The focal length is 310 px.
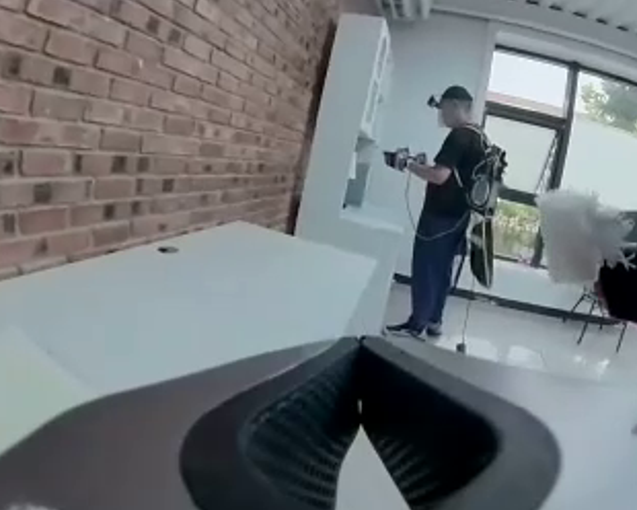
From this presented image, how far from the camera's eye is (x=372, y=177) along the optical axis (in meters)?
2.814

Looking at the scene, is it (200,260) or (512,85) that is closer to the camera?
(200,260)

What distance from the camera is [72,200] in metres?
0.603

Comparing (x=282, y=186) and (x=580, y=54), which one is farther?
(x=580, y=54)

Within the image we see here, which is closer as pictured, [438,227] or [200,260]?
[200,260]

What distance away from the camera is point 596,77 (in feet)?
6.871

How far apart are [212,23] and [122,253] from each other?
2.334 ft

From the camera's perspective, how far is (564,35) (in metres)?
1.886

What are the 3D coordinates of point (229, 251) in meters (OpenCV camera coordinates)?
(-0.280, -0.005, 0.972)

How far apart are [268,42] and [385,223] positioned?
1.209 metres

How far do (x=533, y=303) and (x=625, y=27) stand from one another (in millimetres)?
2947

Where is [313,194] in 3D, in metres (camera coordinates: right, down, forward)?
(-0.033, -0.341, 1.731)

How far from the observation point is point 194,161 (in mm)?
941

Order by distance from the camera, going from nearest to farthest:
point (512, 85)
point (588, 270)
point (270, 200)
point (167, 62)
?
point (588, 270) → point (167, 62) → point (270, 200) → point (512, 85)

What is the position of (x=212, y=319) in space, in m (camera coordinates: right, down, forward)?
(-0.209, 0.131, 0.617)

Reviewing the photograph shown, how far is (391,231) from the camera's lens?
1661 mm

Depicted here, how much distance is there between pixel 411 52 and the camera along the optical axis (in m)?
2.431

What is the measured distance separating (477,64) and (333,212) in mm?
2138

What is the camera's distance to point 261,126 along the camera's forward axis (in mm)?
1239

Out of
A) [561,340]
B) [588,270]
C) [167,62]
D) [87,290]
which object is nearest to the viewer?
[588,270]

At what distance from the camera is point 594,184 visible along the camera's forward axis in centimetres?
241.1

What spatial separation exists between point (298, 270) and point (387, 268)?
0.886 m

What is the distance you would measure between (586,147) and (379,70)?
2.531 meters
